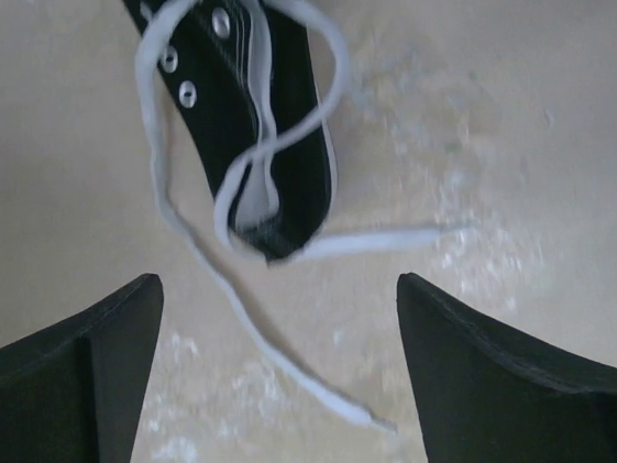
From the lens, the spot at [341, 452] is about 12 inches away.
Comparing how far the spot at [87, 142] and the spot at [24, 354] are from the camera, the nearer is the spot at [24, 354].
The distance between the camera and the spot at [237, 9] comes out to 8 inches.
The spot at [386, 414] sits 12 inches from the camera.
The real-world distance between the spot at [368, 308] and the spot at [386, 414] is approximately 3 inches.
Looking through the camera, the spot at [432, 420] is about 5 inches away.
